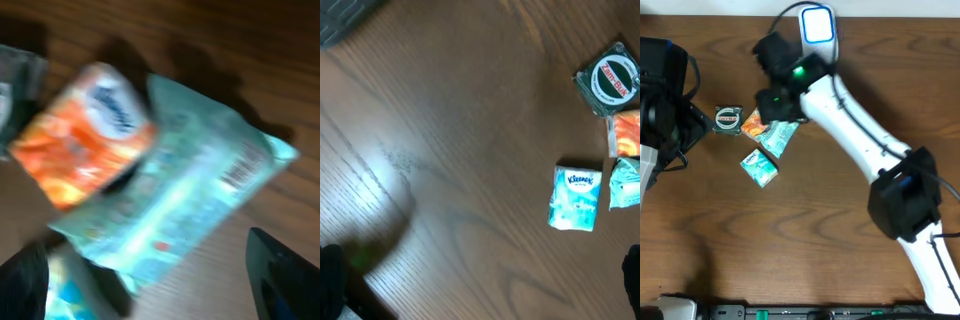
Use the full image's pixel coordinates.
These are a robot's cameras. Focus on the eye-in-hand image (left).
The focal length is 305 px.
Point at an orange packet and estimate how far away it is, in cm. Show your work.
Location: (78, 137)
Edge pixels: (37, 181), (136, 91)
Size in the image = sqrt((136 - 37)^2 + (181 - 91)^2) = 134 px
True size: about 7.3 cm
Distance = focal length * true size / size in the image = 305 * 7.3 / 134 = 16.6 cm
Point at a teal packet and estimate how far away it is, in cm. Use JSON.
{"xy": [179, 198], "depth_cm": 14.7}
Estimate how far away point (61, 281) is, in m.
0.173
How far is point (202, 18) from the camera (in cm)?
16.5
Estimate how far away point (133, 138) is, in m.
0.151
